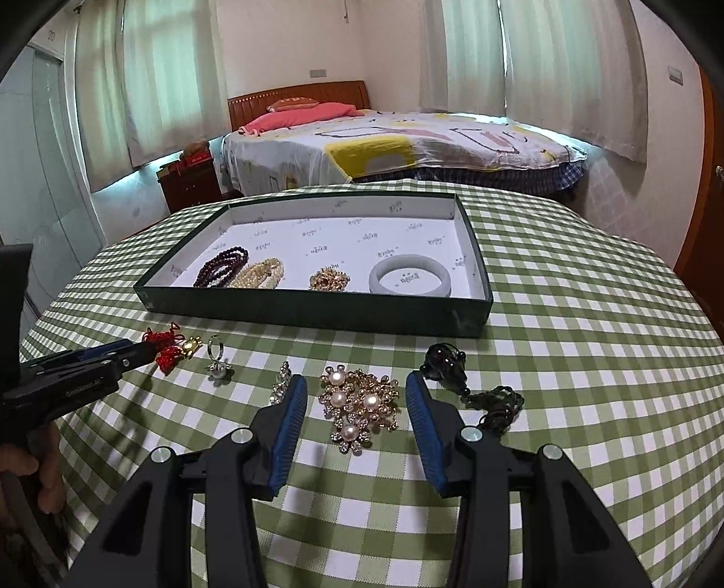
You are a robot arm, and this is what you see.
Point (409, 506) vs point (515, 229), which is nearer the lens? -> point (409, 506)
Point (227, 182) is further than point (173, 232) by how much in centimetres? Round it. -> 172cm
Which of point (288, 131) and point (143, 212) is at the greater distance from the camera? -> point (143, 212)
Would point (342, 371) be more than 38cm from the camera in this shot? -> no
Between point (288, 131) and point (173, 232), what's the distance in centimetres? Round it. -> 144cm
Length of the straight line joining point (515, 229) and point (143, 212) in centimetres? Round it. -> 275cm
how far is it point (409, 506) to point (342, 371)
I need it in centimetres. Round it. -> 9cm
